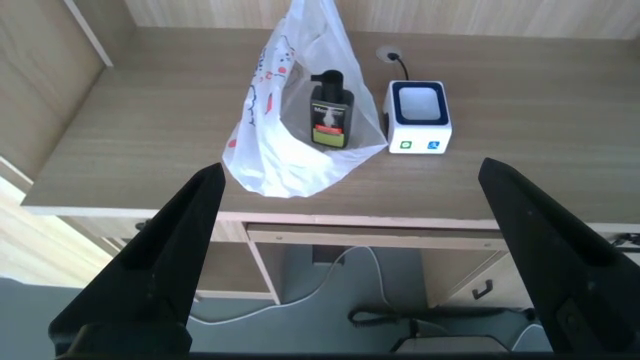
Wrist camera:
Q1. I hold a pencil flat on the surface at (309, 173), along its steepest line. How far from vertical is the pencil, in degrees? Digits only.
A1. 8

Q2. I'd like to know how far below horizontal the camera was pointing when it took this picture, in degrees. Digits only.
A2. 55

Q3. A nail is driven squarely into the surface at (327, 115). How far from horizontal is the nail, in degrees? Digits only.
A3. 1

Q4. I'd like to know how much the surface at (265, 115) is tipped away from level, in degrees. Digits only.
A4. 55

